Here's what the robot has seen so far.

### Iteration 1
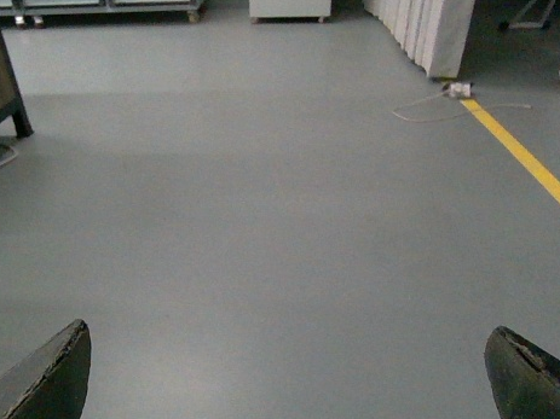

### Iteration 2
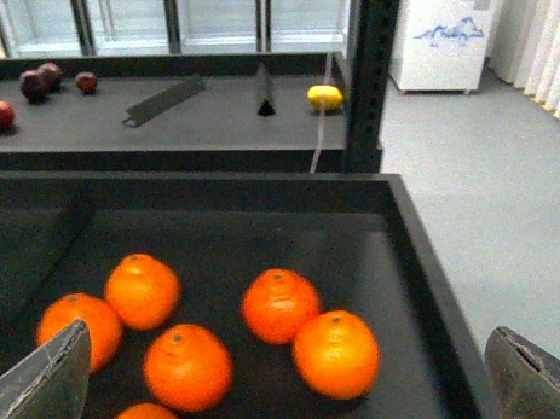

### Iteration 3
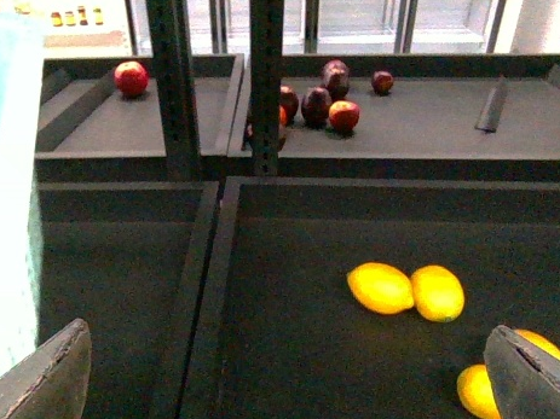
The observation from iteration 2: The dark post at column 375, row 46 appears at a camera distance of 0.731 m.

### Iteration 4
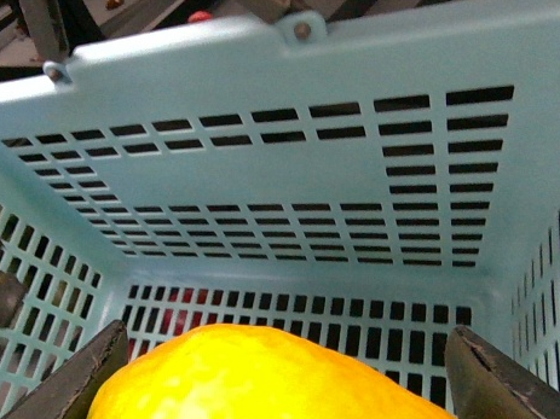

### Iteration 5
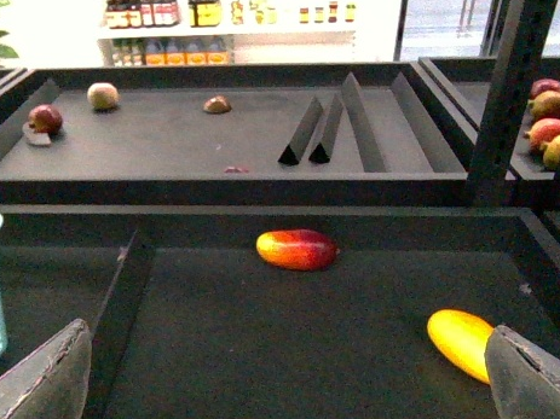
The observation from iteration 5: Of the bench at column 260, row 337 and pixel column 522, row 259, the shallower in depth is the bench at column 260, row 337.
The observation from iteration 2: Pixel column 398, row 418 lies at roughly 0.497 m from the camera.
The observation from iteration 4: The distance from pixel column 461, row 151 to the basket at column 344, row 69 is 0.071 m.
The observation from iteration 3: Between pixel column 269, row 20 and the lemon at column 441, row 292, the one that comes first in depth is the lemon at column 441, row 292.
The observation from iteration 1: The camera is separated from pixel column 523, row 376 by 0.088 m.
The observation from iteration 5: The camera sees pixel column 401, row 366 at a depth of 0.598 m.
